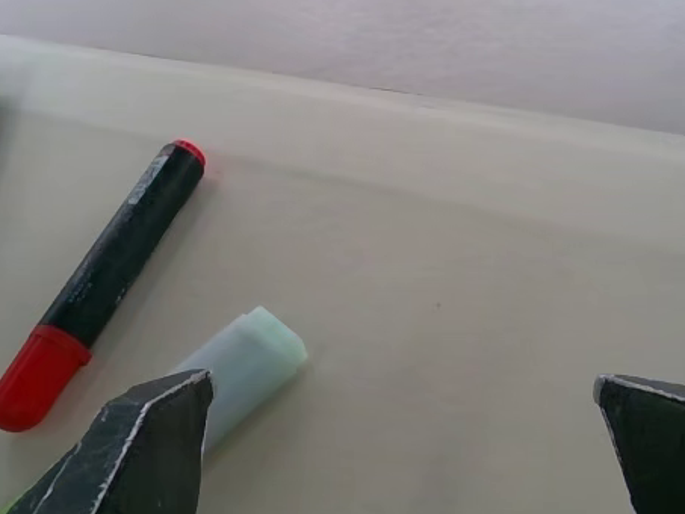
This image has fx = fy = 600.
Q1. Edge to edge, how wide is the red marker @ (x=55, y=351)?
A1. 1.7 centimeters.

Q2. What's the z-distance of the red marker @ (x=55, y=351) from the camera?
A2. 18.4 centimeters.

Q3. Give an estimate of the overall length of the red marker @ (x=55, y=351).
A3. 11.8 centimeters.

